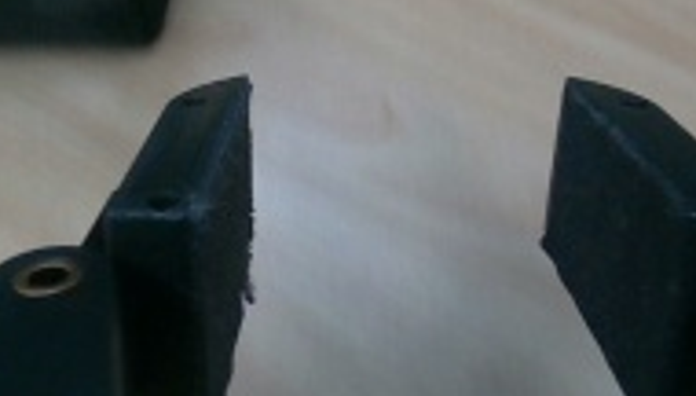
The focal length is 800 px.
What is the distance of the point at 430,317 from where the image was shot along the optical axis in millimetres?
154

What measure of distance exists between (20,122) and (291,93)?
0.200ft

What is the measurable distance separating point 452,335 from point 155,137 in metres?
0.08

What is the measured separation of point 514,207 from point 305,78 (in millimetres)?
55

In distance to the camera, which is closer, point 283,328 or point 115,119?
point 283,328

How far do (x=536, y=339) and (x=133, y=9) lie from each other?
0.364 ft

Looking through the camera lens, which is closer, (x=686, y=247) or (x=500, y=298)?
(x=686, y=247)

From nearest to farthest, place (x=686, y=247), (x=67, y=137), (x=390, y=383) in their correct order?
(x=686, y=247)
(x=390, y=383)
(x=67, y=137)

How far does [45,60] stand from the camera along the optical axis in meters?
0.18

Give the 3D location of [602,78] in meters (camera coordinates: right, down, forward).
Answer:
(0.058, -0.027, 0.181)

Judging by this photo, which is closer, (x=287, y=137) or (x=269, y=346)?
(x=269, y=346)

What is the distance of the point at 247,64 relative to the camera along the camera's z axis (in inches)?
7.21

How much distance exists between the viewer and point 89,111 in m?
0.18

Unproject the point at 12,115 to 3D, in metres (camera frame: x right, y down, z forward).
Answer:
(-0.075, -0.019, 0.175)

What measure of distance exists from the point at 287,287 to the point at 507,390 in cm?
4.4

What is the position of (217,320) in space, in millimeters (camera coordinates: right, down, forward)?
(-13, 12, 80)

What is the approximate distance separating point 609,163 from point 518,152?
0.08 metres

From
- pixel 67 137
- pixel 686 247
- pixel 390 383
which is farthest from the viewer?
pixel 67 137

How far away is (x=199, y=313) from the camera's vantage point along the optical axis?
0.07 metres

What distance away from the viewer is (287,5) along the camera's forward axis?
192mm

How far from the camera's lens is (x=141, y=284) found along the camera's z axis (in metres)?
0.07

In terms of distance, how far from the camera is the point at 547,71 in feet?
0.60

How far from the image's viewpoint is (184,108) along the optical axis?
94 mm
